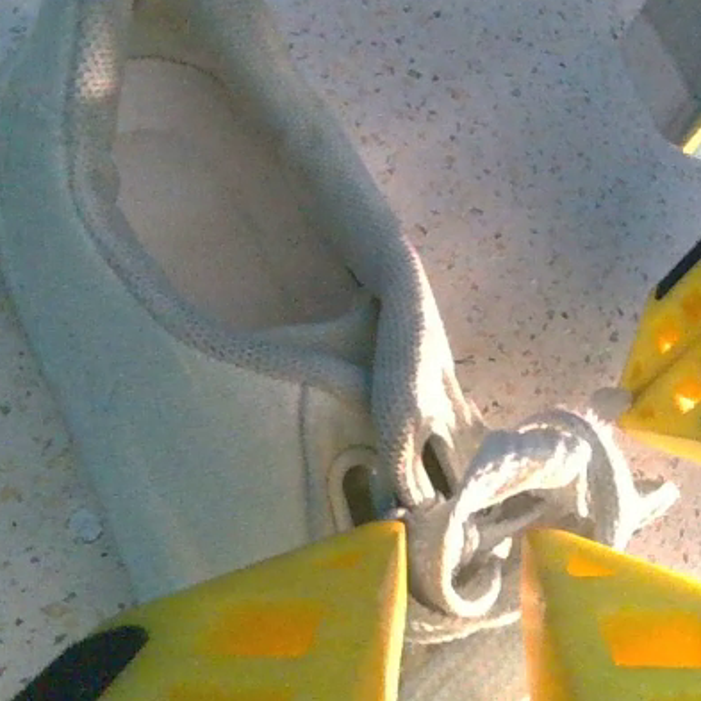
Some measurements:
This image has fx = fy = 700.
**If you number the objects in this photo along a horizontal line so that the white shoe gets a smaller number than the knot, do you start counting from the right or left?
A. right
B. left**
B

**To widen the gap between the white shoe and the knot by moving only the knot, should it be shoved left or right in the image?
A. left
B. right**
B

